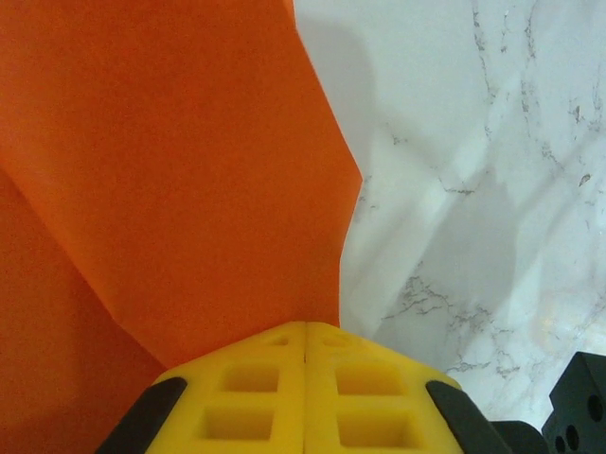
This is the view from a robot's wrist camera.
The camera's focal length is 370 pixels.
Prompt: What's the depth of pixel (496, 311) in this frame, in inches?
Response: 6.4 in.

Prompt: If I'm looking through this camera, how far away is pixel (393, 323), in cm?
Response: 11.7 cm.

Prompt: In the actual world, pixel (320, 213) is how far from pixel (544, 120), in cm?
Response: 12.4 cm.

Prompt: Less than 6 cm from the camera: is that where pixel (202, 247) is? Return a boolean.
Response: False

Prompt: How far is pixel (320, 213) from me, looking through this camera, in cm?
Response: 8.8 cm.

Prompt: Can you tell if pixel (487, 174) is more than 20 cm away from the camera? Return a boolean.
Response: False

